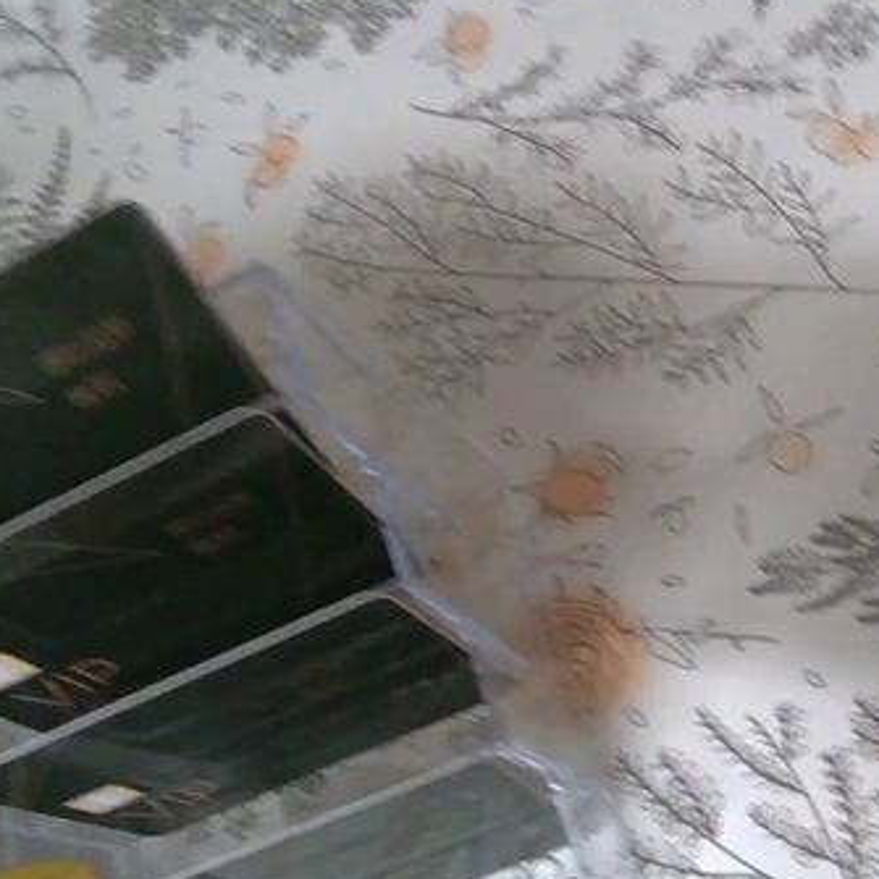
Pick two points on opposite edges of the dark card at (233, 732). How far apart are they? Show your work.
Real size ~ 8.3 cm
Endpoints: (42, 813), (449, 642)
Size in the image = sqrt((449 - 42)**2 + (813 - 642)**2) = 441 px
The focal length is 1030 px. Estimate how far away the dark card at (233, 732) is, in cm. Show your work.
Depth = focal length * real size / size in the image = 1030 * 8.3 / 441 = 19.4 cm
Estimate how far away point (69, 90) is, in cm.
31.8
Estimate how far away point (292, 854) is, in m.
0.20
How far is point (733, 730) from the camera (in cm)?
20.9
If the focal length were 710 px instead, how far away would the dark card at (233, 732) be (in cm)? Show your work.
Depth = focal length * real size / size in the image = 710 * 8.3 / 441 = 13.4 cm
